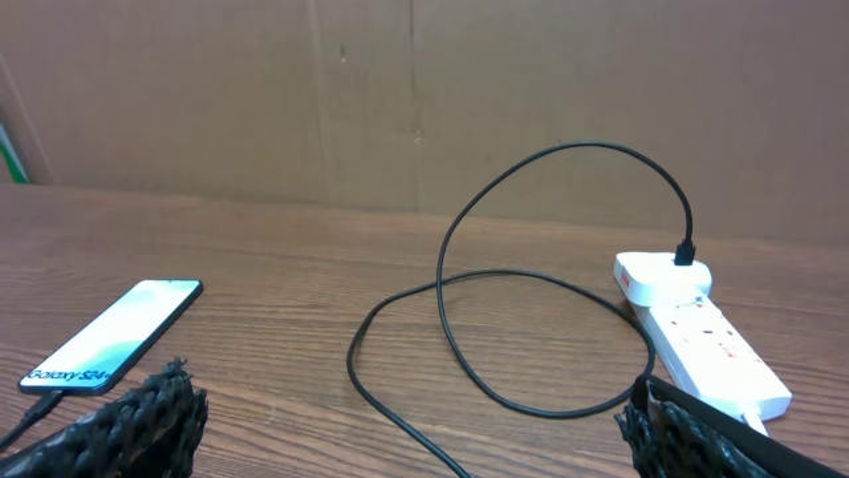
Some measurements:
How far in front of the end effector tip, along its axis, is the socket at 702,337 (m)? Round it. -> 0.21 m
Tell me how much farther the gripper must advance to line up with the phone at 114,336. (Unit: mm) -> 246 mm
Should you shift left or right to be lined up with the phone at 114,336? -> Left
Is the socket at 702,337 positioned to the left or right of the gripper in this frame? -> Right
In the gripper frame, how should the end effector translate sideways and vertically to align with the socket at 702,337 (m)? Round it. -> 0.22 m right and 0.14 m down
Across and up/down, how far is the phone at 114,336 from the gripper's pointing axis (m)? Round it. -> 0.28 m left and 0.18 m down
